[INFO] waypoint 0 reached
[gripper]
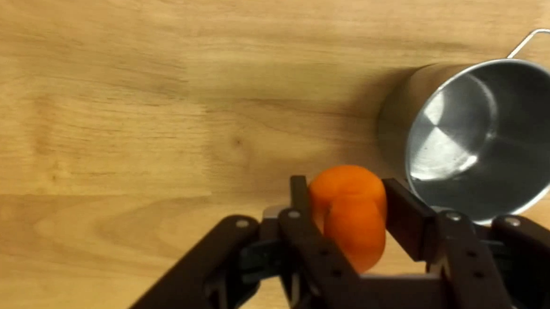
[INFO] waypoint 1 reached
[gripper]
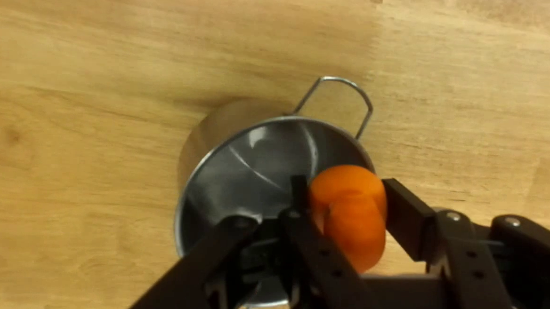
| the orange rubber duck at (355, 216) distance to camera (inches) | 5.3 |
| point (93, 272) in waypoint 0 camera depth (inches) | 11.5 |
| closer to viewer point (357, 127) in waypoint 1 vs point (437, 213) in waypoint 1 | point (437, 213) in waypoint 1 |
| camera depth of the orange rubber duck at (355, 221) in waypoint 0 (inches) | 5.3 |
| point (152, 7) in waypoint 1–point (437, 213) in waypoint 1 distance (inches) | 7.1 |
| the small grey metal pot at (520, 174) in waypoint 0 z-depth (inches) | 8.6 |
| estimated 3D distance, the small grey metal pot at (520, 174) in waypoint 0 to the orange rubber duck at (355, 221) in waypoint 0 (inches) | 6.0 |
